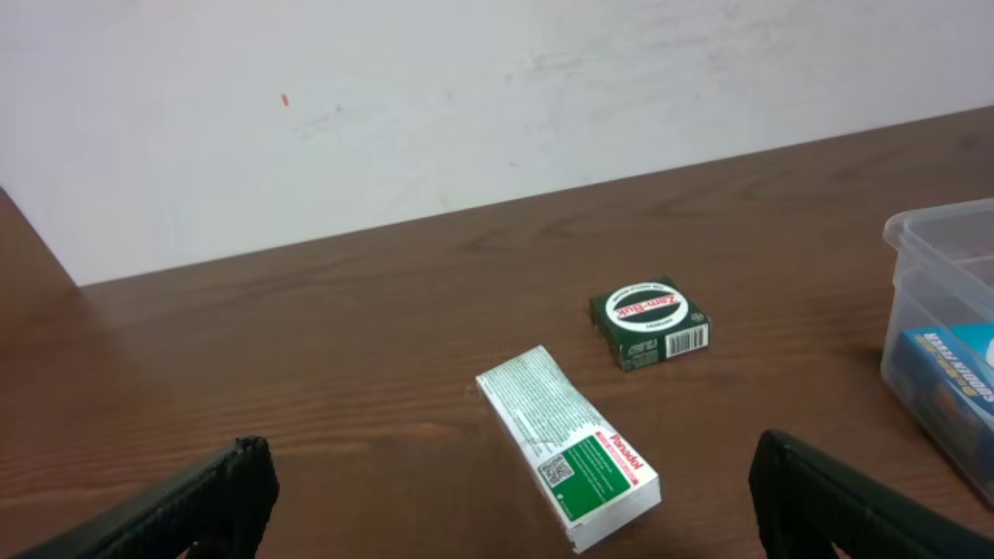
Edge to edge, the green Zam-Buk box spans 0.065 m.
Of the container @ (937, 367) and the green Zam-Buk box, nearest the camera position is the container.
